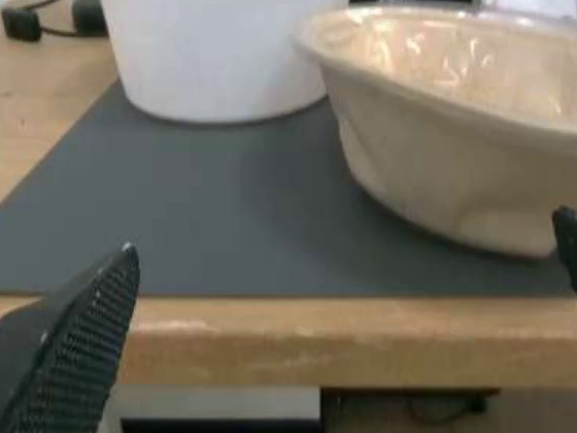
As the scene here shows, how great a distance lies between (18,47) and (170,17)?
34.7 cm

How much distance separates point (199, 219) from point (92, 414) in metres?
0.187

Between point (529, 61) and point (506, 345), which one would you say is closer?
point (506, 345)

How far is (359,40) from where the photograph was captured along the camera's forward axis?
32.3 cm

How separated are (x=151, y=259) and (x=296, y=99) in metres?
0.176

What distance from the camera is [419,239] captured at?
25.9 centimetres

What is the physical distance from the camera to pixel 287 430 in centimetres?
115.1

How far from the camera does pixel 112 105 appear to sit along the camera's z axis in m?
0.427

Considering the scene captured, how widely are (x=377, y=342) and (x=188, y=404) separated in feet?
3.339

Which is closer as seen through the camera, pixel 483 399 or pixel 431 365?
pixel 431 365

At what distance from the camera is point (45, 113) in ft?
1.390

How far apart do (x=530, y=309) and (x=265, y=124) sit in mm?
222

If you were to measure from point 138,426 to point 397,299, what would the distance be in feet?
3.468

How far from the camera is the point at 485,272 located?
23.6cm

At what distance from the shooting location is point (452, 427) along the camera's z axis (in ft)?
3.861

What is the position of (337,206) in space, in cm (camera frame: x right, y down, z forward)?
(2.8, -0.4, 28.7)

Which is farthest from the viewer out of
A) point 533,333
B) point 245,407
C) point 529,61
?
point 245,407

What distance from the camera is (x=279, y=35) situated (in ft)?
1.165

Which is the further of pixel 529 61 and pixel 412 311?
pixel 529 61

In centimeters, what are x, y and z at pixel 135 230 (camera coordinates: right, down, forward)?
(-8.3, 0.6, 27.5)

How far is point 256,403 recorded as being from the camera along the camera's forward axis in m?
1.145

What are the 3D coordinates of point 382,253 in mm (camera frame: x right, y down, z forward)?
(48, 14, 252)

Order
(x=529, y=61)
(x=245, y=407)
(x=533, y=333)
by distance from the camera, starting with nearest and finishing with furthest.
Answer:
(x=533, y=333)
(x=529, y=61)
(x=245, y=407)
